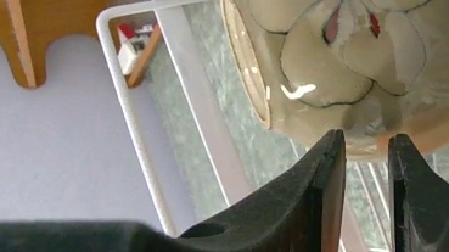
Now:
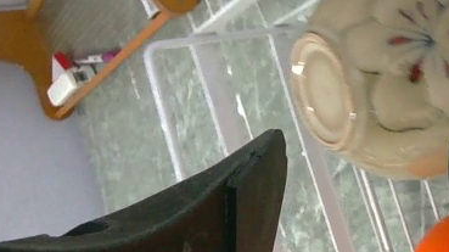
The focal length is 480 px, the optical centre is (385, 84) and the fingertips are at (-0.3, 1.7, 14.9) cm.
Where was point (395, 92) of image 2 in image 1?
[307, 57]
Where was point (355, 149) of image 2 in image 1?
[282, 128]
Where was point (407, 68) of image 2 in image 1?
[317, 25]
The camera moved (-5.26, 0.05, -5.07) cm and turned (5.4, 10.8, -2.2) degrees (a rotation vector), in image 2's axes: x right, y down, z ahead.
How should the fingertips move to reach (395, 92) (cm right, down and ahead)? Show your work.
Same point in image 1: (307, 57)
Lens distortion: small
Corrected for the turn = (307, 57) rotated by (-5.4, -10.8, 2.2) degrees = (210, 97)
Disparity in x = 210 − 395 = -185 px
Pixels from centre = 210 − 385 = -175 px
Depth = (focal length × move right − pixels from centre × move ahead) / disparity = (480 × (-5.26) − (-175) × (-5.07)) / (-185) = (-2524.8 − 887.25) / (-185) = -3412.05 / (-185) = 18.4 cm
Right of the camera = (x − centre x) × depth / focal length = (395 − 385) × 18.4 / 480 = 0.4 cm
Down from the camera = (y − centre y) × depth / focal length = (92 − 84) × 18.4 / 480 = 0.3 cm
Offset = (right, down, depth) − fingertips = (0.4, 0.3, 18.4) − (-0.3, 1.7, 14.9) = (0.7, -1.4, 3.5) cm
Between the fingers? no
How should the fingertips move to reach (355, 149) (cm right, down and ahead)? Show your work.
Same point in image 1: (282, 128)
Lens distortion: small
Corrected for the turn = (282, 128) rotated by (-5.4, -10.8, 2.2) degrees = (177, 172)
Disparity in x = 177 − 355 = -178 px
Pixels from centre = 177 − 385 = -208 px
Depth = (focal length × move right − pixels from centre × move ahead) / disparity = (480 × (-5.26) − (-208) × (-5.07)) / (-178) = (-2524.8 − 1054.56) / (-178) = -3579.36 / (-178) = 20.1 cm
Right of the camera = (x − centre x) × depth / focal length = (355 − 385) × 20.1 / 480 = -1.3 cm
Down from the camera = (y − centre y) × depth / focal length = (149 − 84) × 20.1 / 480 = 2.7 cm
Offset = (right, down, depth) − fingertips = (-1.3, 2.7, 20.1) − (-0.3, 1.7, 14.9) = (-1.0, 1.0, 5.2) cm
Between the fingers? no
